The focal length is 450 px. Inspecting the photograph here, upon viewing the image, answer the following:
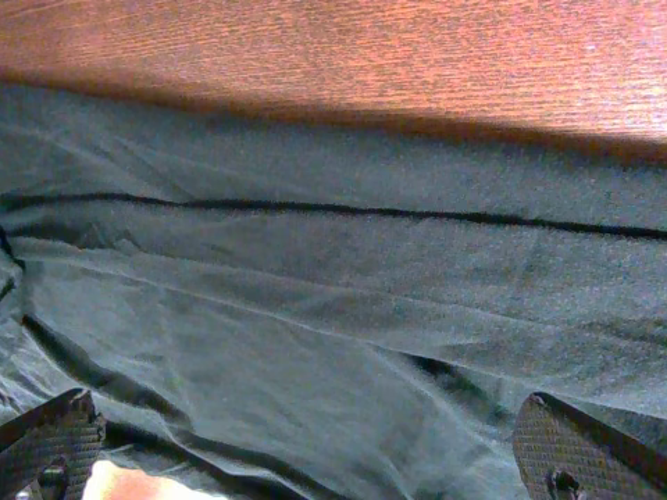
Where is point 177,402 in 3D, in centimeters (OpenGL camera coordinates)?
(-11.2, -10.9, -31.7)

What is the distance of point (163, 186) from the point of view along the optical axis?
22.9 centimetres

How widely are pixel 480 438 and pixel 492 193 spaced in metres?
0.133

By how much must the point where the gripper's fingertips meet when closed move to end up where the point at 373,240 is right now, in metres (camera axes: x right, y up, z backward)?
(0.023, 0.038, -0.104)

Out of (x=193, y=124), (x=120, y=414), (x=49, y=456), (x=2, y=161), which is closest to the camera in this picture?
(x=49, y=456)

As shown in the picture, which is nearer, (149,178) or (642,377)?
(642,377)

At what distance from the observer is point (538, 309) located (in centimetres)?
18.3

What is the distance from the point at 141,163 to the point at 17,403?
0.330m

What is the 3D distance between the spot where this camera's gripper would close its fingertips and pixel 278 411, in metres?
0.204

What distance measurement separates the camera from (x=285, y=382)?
0.890 ft

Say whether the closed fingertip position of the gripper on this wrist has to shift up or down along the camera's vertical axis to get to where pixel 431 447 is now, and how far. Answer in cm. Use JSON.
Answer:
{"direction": "down", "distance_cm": 7.5}

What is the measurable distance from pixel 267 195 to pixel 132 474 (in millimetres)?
320

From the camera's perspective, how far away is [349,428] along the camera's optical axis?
0.269 m

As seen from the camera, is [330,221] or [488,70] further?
[330,221]

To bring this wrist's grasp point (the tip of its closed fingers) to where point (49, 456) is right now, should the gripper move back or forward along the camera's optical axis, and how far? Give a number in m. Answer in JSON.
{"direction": "back", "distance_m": 0.020}

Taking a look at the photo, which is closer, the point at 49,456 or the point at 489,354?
the point at 49,456

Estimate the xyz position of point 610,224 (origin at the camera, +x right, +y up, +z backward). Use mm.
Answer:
(98, 9, -166)

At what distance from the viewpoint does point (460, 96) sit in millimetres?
170

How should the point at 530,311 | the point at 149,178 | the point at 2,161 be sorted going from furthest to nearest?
1. the point at 2,161
2. the point at 149,178
3. the point at 530,311

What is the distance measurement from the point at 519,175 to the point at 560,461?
11.4 centimetres

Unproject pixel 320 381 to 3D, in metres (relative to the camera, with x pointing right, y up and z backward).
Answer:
(-0.008, -0.076, -0.261)

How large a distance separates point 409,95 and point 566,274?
0.297ft

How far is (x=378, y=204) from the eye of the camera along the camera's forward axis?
0.635ft

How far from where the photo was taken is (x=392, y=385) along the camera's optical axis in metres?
0.243

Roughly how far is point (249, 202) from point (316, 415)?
14.0 centimetres

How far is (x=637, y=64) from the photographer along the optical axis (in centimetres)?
14.9

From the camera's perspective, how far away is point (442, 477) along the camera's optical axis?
25.7 centimetres
